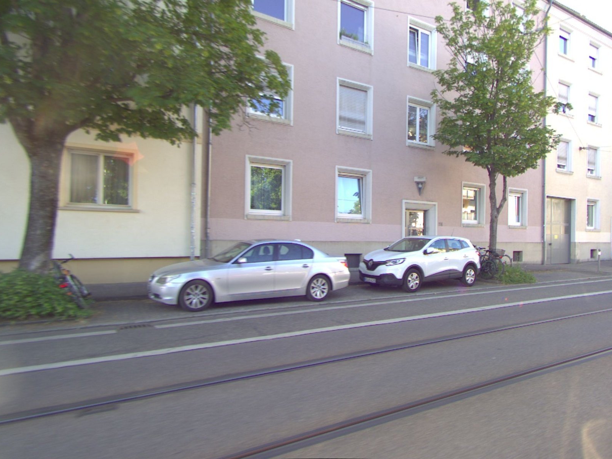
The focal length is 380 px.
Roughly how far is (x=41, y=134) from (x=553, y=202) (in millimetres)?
23587

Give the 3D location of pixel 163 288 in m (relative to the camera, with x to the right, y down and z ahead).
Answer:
(-2.86, 1.15, 7.78)

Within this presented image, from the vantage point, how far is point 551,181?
20.4m

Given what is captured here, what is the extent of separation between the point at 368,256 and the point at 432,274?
2.04 m

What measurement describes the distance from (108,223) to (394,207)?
10.1 m

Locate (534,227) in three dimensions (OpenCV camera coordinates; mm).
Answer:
(12378, -117, 19680)

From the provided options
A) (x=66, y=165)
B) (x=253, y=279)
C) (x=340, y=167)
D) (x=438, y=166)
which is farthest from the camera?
(x=438, y=166)

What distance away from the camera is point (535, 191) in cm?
1969

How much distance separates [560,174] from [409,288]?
16.4 m

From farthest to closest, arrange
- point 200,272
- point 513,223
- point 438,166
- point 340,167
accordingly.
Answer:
1. point 513,223
2. point 438,166
3. point 340,167
4. point 200,272

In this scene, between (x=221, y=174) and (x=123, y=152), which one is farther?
(x=221, y=174)

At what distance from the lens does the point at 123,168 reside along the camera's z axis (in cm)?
1104

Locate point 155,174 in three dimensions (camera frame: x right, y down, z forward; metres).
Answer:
(-4.22, -1.48, 10.89)

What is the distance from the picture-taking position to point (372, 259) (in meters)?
10.8

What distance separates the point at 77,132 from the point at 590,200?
26831mm

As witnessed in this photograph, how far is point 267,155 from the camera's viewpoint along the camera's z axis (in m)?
12.6

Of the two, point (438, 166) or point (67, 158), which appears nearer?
point (67, 158)

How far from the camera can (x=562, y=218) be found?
71.6 ft

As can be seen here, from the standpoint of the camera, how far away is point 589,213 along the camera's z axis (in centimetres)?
2285

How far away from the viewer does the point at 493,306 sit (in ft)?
24.7

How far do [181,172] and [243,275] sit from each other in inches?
174

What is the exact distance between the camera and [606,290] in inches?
382

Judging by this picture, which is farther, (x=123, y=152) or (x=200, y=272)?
(x=123, y=152)
